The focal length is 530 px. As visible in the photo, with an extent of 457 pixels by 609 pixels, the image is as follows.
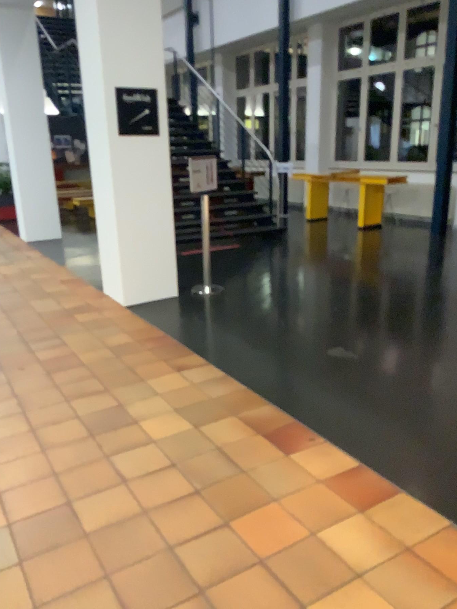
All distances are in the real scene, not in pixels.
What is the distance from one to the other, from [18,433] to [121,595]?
1.37 meters

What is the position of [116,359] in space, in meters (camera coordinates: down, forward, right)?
(0.40, 3.85, -0.81)

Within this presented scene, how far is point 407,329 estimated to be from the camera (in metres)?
4.30

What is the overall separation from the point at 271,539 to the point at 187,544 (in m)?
0.32

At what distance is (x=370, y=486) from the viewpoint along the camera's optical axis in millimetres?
2349

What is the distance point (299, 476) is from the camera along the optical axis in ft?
8.00

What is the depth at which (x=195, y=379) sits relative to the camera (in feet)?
11.4

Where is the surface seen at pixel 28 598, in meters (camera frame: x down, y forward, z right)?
(1.01, 1.82, -0.69)

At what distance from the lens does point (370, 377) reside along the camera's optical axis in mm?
3445

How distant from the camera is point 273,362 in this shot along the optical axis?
3.73 m

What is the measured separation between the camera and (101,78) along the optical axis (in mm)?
4725

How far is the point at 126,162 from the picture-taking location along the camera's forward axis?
16.1 ft

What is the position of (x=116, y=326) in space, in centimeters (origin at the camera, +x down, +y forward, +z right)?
(19, 454, -96)

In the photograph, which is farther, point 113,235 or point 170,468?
point 113,235

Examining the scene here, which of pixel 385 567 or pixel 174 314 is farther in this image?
pixel 174 314

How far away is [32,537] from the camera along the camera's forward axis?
82.6 inches

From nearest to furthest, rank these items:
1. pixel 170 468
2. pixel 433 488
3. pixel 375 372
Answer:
pixel 433 488, pixel 170 468, pixel 375 372

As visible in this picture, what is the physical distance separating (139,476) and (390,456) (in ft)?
3.96

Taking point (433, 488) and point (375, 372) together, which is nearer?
point (433, 488)

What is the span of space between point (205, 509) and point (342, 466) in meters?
0.70

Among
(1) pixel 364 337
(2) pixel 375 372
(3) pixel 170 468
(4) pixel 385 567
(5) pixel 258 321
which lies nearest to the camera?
(4) pixel 385 567

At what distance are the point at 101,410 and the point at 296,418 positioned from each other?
3.74 feet

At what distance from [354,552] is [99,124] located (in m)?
4.23
